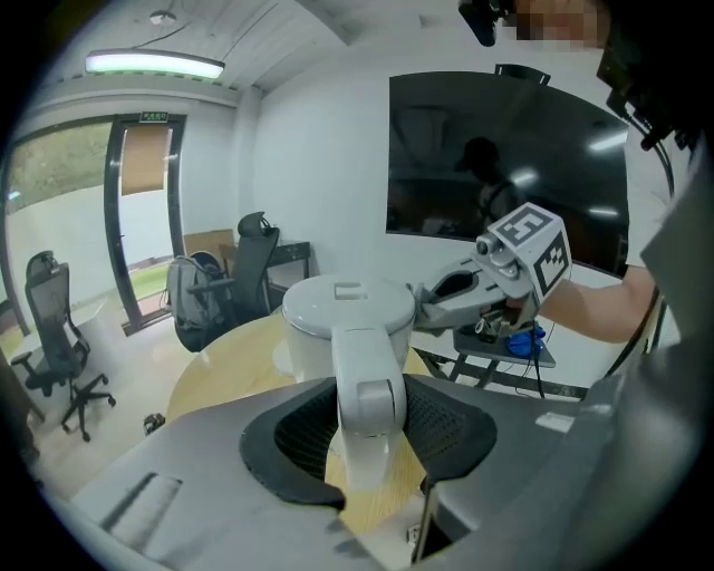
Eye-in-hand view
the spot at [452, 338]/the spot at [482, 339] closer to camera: The spot at [482, 339].
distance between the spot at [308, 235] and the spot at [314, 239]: 3 inches.
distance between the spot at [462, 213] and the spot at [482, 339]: 20 inches.
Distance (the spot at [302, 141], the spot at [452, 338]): 79 inches.
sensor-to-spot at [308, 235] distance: 56 inches.
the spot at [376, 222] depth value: 43 inches.
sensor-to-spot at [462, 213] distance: 20 inches.
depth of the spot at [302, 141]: 45 inches.
